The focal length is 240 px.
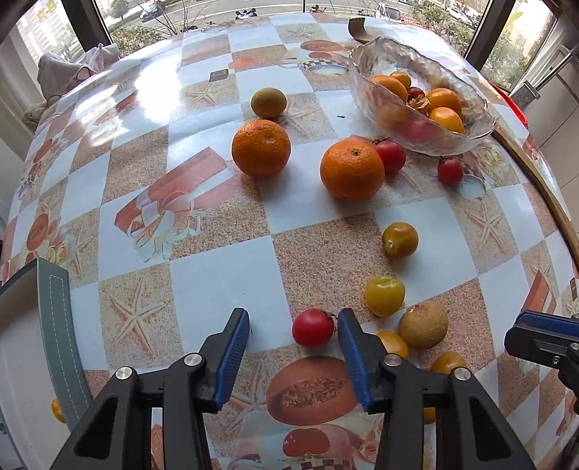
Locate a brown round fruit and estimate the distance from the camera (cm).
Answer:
(423, 325), 10.0 cm

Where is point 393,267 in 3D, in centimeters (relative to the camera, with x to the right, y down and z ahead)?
(6.2, 1.9, 13.3)

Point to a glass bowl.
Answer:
(474, 132)

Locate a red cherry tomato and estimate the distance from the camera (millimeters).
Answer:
(313, 328), 107 millimeters

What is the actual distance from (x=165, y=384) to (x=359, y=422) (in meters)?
0.107

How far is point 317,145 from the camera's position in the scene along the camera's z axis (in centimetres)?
16.6

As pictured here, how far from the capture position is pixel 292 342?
119 millimetres

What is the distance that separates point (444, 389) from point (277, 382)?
0.085 meters

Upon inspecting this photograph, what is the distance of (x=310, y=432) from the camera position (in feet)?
0.325

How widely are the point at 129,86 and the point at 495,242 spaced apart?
16.98 inches

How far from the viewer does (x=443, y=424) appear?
0.155 feet

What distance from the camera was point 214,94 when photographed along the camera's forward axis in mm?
193

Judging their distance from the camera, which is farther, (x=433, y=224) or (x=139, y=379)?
(x=433, y=224)

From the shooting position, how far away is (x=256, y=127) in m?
0.132

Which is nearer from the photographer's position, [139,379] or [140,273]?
[139,379]

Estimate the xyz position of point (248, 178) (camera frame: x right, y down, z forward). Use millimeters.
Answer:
(-28, -38, 156)

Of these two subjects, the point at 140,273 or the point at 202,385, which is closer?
the point at 202,385

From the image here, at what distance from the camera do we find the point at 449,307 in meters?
0.123

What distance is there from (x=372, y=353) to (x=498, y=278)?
136 mm

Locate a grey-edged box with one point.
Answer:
[53,329]

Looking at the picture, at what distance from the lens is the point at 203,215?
0.147m
